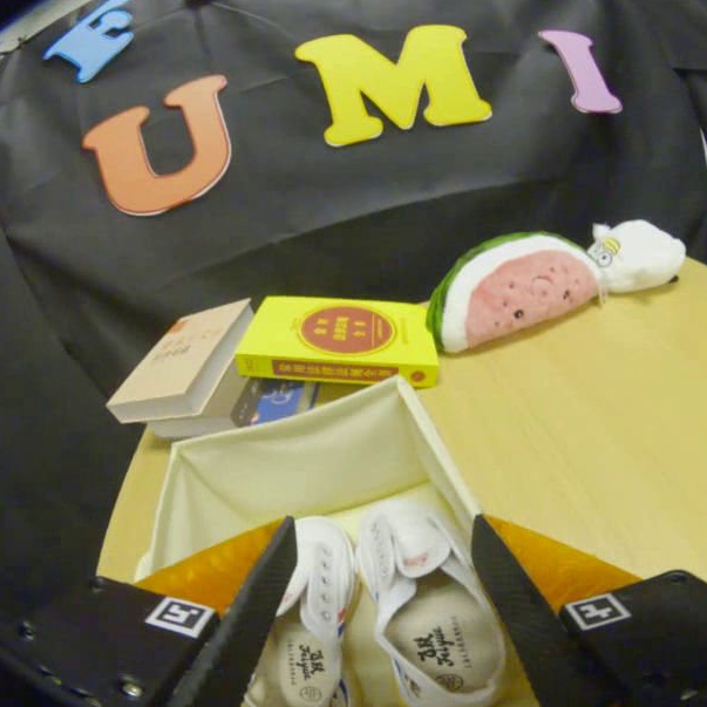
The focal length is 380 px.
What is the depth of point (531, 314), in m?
0.515
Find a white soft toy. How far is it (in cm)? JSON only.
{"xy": [638, 255], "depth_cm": 51.7}
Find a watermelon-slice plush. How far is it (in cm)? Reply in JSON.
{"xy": [523, 278], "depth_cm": 49.4}
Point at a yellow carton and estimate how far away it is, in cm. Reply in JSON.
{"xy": [335, 340], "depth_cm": 49.4}
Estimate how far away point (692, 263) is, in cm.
62.4
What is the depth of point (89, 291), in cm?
62.2
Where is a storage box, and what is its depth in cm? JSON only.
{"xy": [319, 463], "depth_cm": 29.2}
